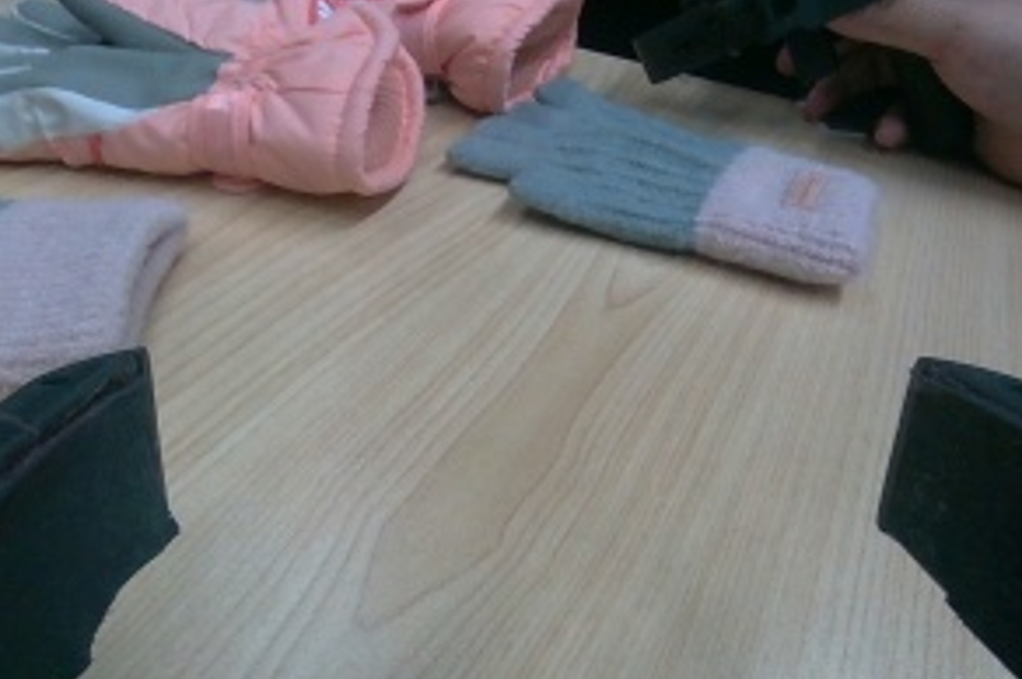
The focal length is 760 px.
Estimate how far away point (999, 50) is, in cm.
29.2
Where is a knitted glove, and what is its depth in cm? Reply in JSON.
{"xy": [670, 190], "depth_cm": 26.5}
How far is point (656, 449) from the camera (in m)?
0.181
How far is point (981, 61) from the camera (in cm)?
29.6
